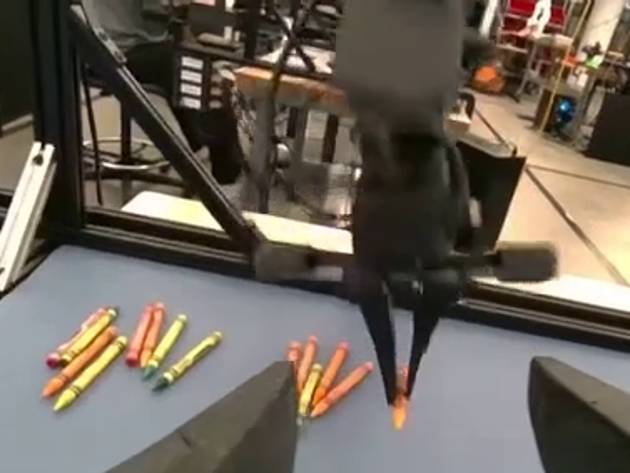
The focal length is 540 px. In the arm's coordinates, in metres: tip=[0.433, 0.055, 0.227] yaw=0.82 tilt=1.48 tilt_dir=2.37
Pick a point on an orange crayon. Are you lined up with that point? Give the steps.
Orange crayon: pixel (79, 365)
Going straight down, the gripper lands: below the picture
Error right in the picture ≈ -0.193 m
Error up in the picture ≈ 0.261 m
Picture right, in the arm's axes = (cos(yaw), sin(yaw)) = (cos(0.82), sin(0.82)) = (0.682, 0.731)
Picture up, in the arm's axes = (-sin(yaw), cos(yaw)) = (-0.731, 0.682)
Move = error right * picture right + error up * picture up = -0.193 * (0.682, 0.731) + 0.261 * (-0.731, 0.682) = (-0.322, 0.037) m
Target = tip + move = (0.433, 0.055) + (-0.322, 0.037) = (0.111, 0.092) m
Distance to move = sqrt((-0.322)^2 + 0.037^2) = 0.324 m
Lined up (within 0.02 m)? 0.324 >= 0.02, so no
